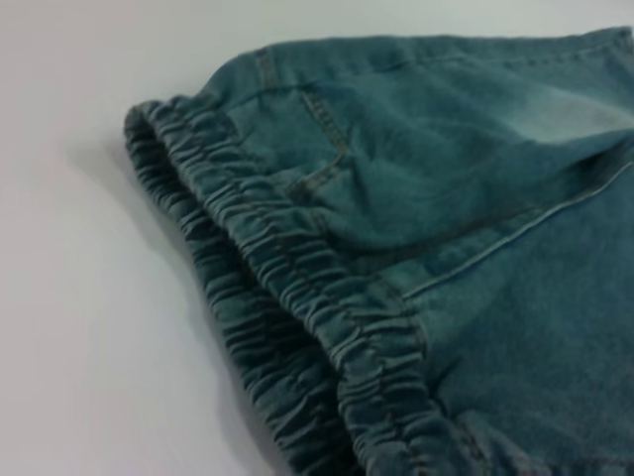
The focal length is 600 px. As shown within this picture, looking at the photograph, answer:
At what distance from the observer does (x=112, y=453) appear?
188mm

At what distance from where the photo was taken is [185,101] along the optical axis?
0.26 metres

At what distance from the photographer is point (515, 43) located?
49.3 centimetres

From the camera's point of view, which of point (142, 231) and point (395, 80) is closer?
point (142, 231)

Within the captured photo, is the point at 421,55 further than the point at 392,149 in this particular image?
Yes

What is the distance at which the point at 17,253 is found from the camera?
9.04 inches

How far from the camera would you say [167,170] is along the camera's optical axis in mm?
261

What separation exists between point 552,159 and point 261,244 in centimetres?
17.7

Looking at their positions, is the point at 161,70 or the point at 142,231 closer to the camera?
the point at 142,231

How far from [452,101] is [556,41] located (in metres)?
0.20

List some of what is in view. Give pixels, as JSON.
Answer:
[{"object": "gathered waist", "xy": [298, 288]}]

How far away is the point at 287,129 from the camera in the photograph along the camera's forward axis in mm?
294

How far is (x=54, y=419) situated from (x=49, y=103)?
6.59 inches

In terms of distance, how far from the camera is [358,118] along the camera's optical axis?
0.32m

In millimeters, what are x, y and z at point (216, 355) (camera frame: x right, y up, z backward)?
(-34, -42, -221)

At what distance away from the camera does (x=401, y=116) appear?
0.34m

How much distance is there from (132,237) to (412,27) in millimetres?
330

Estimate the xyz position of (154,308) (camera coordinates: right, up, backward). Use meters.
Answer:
(-0.059, -0.025, -0.227)
